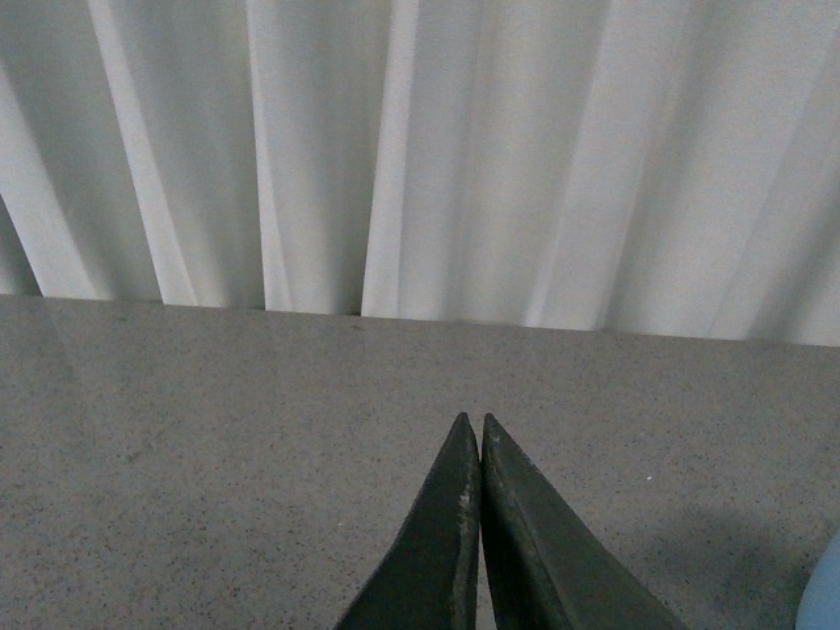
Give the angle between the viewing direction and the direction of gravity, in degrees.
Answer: 60 degrees
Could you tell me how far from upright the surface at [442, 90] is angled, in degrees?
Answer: 5 degrees
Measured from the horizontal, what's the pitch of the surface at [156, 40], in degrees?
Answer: 85 degrees
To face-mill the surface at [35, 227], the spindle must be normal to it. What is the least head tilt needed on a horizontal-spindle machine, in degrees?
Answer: 7 degrees
